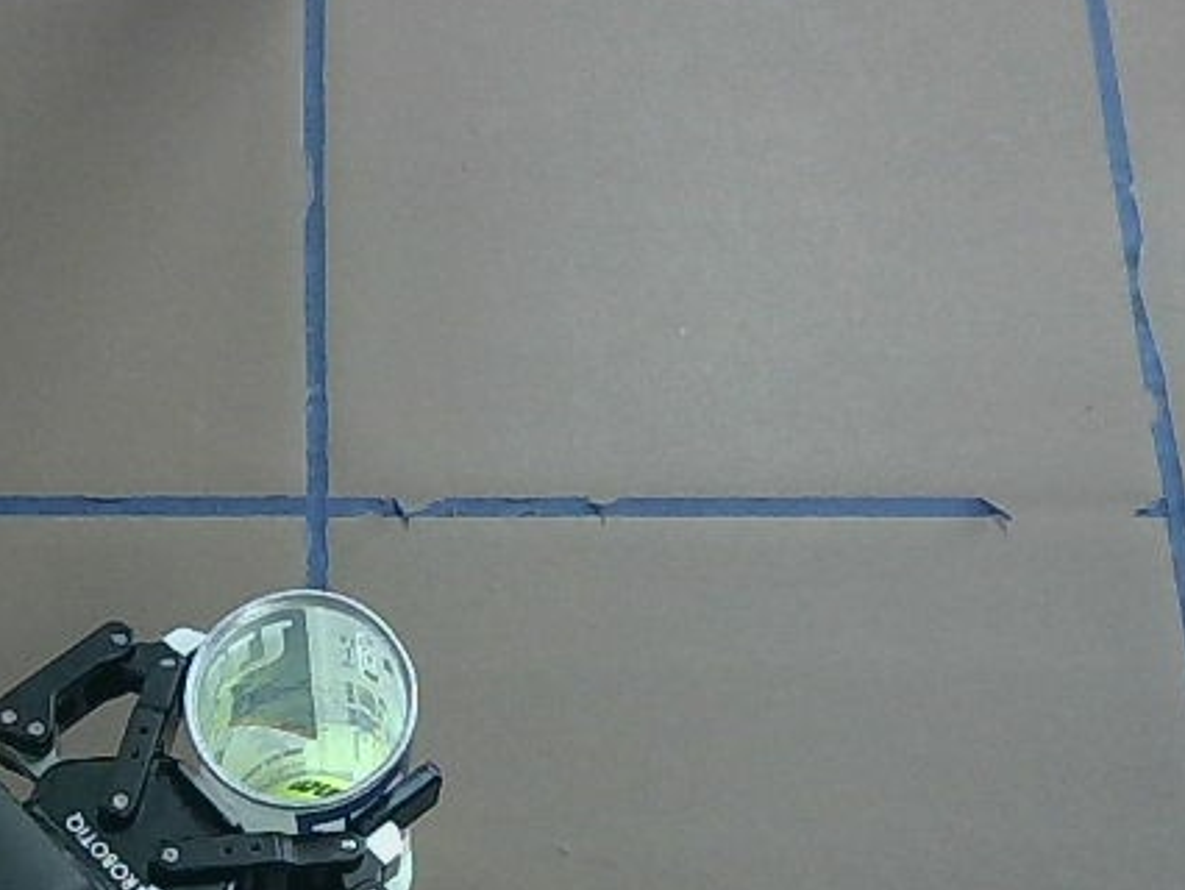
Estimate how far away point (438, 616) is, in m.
0.881
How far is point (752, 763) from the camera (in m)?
0.855
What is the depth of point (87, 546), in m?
0.891
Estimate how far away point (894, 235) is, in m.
0.949
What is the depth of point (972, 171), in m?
0.972
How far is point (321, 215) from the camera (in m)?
0.953
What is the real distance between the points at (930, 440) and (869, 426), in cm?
2.9
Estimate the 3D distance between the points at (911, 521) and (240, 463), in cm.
31.1
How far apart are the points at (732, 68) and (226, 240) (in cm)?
27.5
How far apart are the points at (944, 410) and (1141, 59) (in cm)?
23.1
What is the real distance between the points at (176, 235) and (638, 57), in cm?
25.5
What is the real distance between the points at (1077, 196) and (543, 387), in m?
0.293
